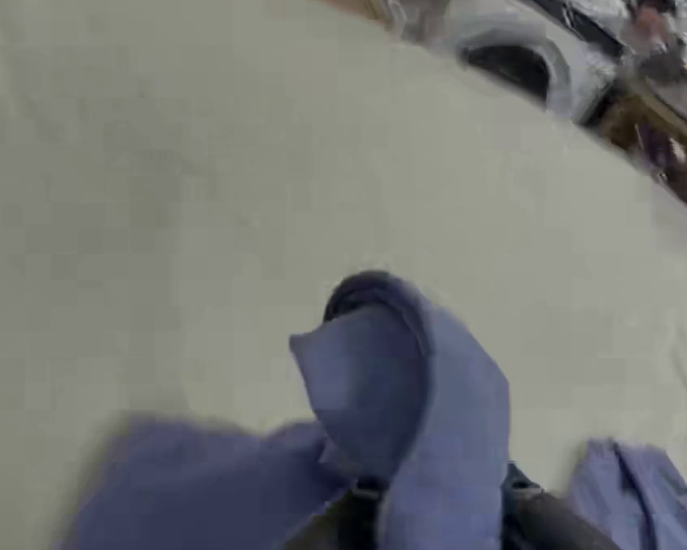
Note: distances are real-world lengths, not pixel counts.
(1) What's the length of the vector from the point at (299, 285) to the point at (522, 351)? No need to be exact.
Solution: Somewhere around 18 cm.
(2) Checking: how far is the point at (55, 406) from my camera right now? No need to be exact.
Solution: Roughly 18 cm.
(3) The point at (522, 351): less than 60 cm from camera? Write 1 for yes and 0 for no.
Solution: 1
